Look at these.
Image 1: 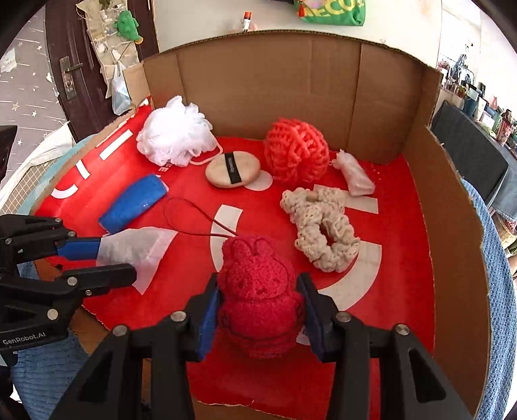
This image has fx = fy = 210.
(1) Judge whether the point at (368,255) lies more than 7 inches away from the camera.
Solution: no
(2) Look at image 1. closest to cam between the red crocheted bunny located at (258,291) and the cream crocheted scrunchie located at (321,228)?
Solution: red crocheted bunny
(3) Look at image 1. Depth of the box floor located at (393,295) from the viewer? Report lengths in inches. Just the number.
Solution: 4.4
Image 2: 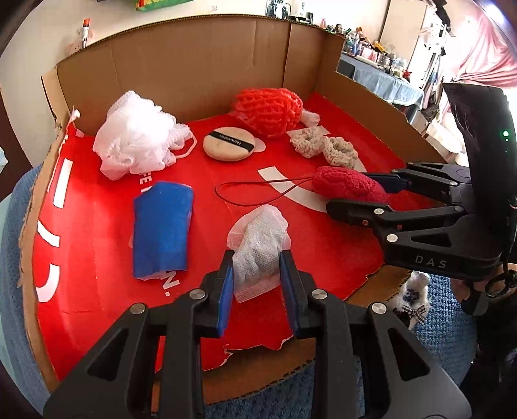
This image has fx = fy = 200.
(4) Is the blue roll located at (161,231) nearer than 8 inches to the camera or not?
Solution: yes
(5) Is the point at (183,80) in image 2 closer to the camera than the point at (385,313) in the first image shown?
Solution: no
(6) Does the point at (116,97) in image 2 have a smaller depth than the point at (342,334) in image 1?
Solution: no
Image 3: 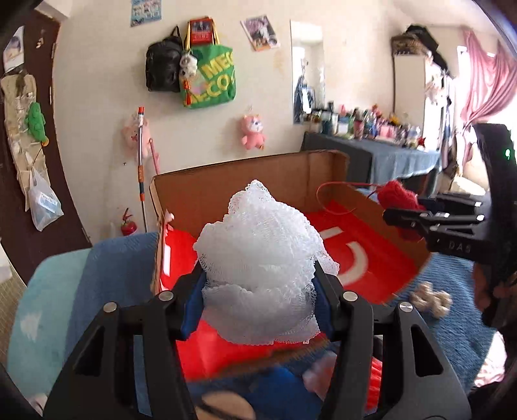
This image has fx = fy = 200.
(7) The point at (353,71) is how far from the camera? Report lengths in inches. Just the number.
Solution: 51.8
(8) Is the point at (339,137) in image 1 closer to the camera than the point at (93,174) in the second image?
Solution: no
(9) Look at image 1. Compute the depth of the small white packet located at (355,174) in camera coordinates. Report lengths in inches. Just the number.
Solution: 6.8
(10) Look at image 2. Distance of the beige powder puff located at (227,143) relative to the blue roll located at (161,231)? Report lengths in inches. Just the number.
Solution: 4.3
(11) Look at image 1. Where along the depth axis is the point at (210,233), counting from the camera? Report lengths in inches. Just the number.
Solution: 6.2
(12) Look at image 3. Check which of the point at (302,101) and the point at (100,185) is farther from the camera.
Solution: point at (302,101)
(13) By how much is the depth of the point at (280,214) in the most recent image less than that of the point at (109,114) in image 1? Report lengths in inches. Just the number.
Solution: 30.6
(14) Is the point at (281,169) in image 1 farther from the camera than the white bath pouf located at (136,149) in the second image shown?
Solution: yes
